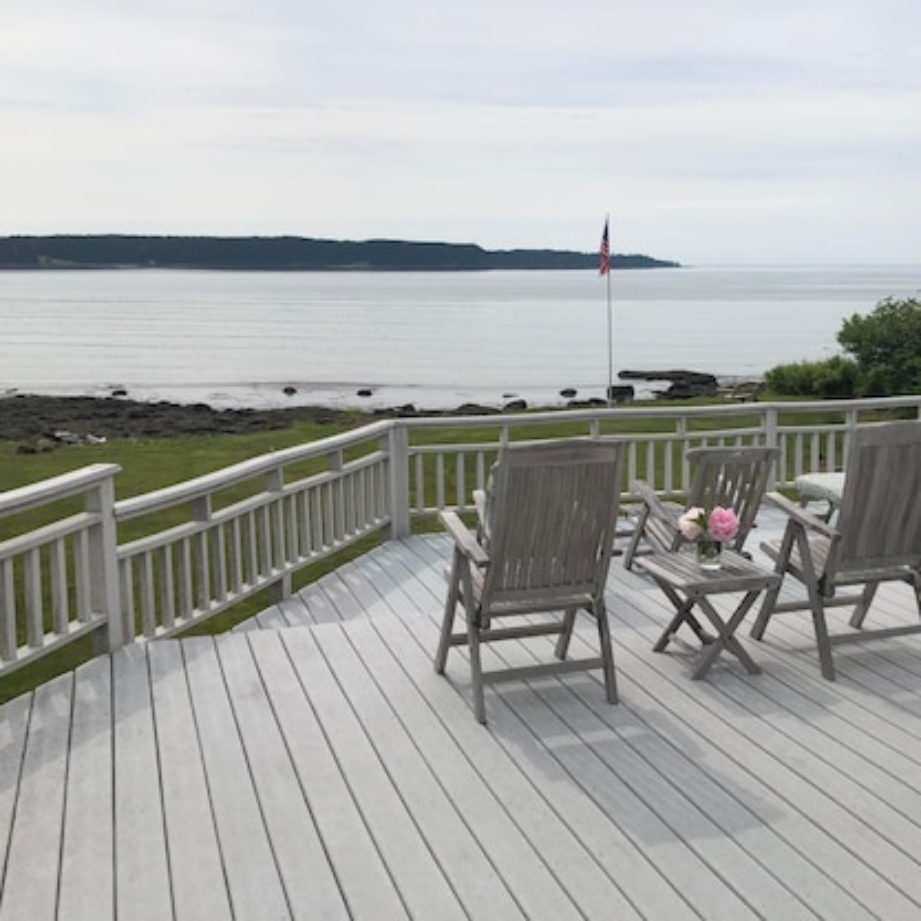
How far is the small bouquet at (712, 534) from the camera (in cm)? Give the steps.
Opposite edges: (713, 507), (713, 570)
Real span ≈ 26.3 cm
Span in pixels = 570 - 507 = 63 px
Focal length ≈ 1110 px
Depth = focal length * real span / span in pixels = 1110 * 26.3 / 63 = 463.4 cm
